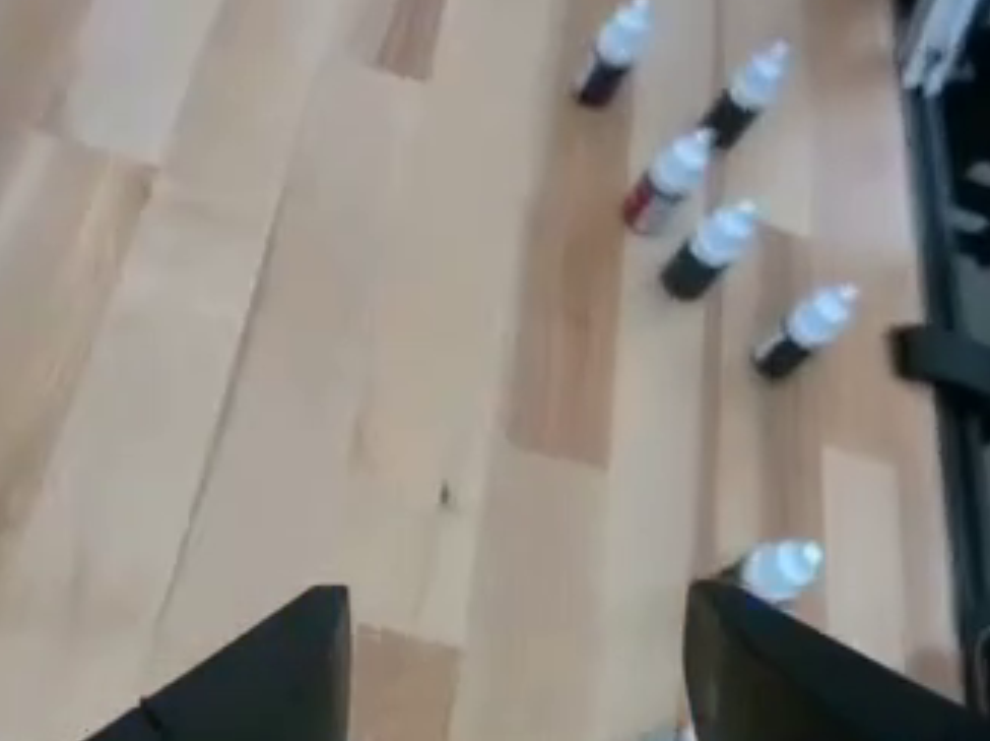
Getting the fingertips onto the small white-capped bottle near (750, 89) requires moving 4.7 inches to the right, 2.4 inches up and 13.4 inches forward.
Seen from the wrist camera, the tiny white-capped bottle near (717, 248) is offset from the fingertips by 3.7 inches to the right.
In the pointing direction, the distance still to close between the jaws and the tiny white-capped bottle near (717, 248) is 10.8 inches.
